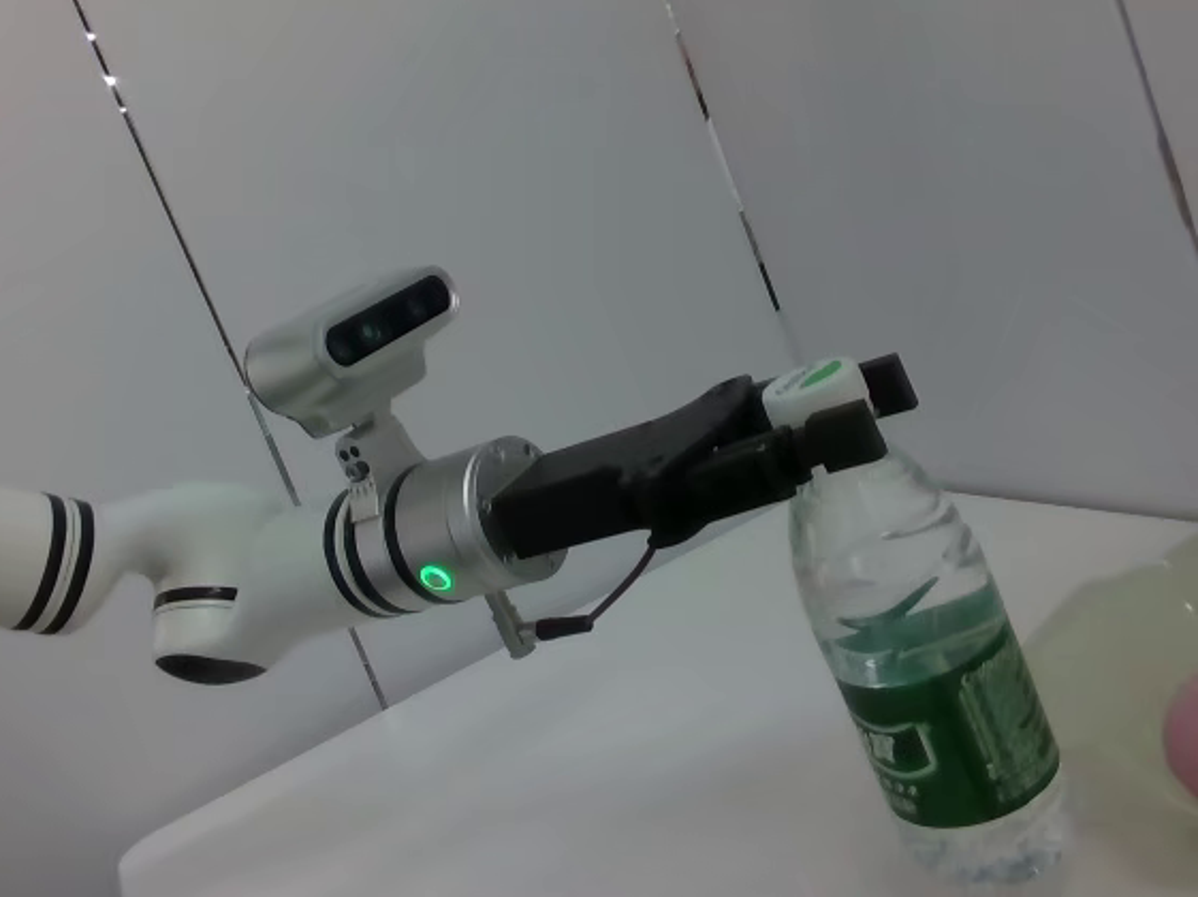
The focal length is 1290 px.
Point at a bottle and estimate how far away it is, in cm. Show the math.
Position in the image: (921, 648)
Endpoints: (847, 704), (1016, 639)
Size in the image = √((1016 − 847)² + (704 − 639)²) = 181 px
True size ≈ 6.3 cm
Distance from the camera = focal length × true size / size in the image = 1290 × 6.3 / 181 = 44.9 cm
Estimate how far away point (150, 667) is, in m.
0.878
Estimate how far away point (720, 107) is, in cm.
97.4
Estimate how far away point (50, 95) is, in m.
0.844
